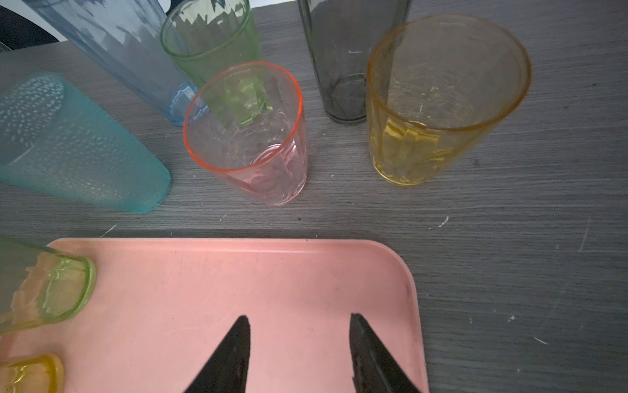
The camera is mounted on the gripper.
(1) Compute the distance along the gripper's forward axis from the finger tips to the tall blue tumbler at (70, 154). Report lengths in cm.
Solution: Around 9.1cm to go.
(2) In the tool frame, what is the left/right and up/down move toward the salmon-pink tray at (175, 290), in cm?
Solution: The gripper should go 11.5cm to the left and 7.6cm down.
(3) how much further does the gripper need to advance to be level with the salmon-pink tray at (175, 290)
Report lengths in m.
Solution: 0.087m from the fingertips.
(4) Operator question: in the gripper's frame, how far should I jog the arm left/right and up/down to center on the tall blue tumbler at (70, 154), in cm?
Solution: You'd move 16.0cm to the left and 4.4cm up.
